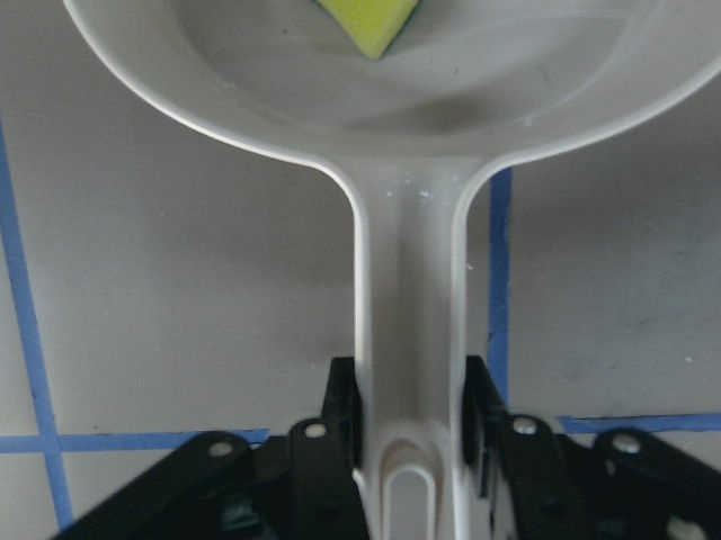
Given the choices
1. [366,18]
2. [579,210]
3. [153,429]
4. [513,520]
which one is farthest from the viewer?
[153,429]

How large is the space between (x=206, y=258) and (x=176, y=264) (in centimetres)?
1.6

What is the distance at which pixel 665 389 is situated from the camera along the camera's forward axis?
0.268m

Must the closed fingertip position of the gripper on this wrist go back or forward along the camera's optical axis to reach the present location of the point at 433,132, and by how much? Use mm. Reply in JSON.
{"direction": "forward", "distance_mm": 35}

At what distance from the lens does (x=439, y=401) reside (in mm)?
142

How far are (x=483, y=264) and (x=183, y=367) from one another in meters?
0.160

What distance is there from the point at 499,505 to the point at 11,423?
0.279 m

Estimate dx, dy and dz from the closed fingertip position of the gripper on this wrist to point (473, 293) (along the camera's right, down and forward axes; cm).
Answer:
(4.0, -2.6, 10.0)

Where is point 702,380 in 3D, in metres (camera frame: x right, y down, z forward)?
(0.169, 0.057, 0.266)

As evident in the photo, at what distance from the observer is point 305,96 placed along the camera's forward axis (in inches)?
7.68

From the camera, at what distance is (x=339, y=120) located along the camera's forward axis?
195 millimetres

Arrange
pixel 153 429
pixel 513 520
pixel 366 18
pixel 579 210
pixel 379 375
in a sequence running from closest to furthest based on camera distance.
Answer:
pixel 513 520 < pixel 379 375 < pixel 366 18 < pixel 579 210 < pixel 153 429

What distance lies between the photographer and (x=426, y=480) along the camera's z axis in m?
0.139

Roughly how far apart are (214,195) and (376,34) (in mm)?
111

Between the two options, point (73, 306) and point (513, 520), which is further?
point (73, 306)

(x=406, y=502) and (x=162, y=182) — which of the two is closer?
(x=406, y=502)

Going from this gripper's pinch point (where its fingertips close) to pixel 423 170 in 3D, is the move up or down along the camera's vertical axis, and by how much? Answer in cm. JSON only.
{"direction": "up", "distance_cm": 6.5}

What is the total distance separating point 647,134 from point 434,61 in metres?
0.117

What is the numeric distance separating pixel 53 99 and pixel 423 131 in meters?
0.176

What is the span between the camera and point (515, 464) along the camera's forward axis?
0.089m

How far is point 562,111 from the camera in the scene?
0.187 m

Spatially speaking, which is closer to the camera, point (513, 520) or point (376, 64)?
point (513, 520)

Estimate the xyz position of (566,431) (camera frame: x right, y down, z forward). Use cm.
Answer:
(10.1, 8.4, 27.2)

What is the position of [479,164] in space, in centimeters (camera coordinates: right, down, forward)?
(2.9, -2.7, 13.9)

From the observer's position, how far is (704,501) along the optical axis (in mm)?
86

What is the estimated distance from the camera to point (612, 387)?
268 millimetres

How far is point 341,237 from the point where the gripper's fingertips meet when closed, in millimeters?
112
